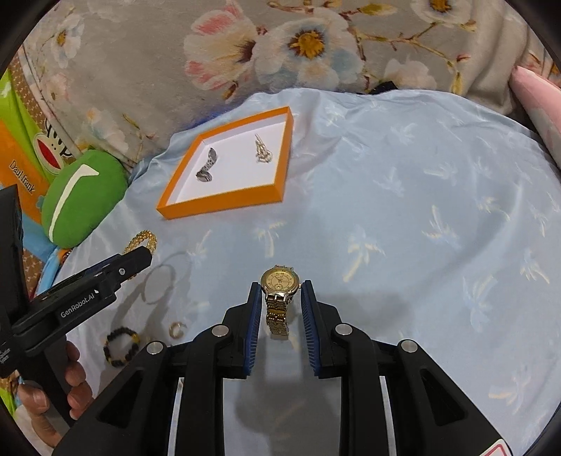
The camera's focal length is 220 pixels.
Query: checking depth order, the gold watch at <279, 280> or the point at <347, 63> nearer the camera?
Result: the gold watch at <279, 280>
Query: Quick one: depth of the point at <239, 258>?
Result: 0.221 m
Query: Tell me the distance from the viewpoint to the blue palm-print cloth at <421, 210>.
Result: 0.191 m
Query: Which object lies further away from the lens, the point at <371, 90> or the point at <356, 162>?
Result: the point at <371, 90>
Query: depth from camera for the point at <237, 91>
Result: 0.395 m
Query: Based on this photo, what's the distance between the blue palm-print cloth at <421, 210> and the gold watch at <279, 280>?
Result: 0.167 m
Query: Depth reading at the point at <280, 138>?
Result: 0.340 m
Query: What's the range from the camera to the point at <376, 107>?
Result: 0.303 m
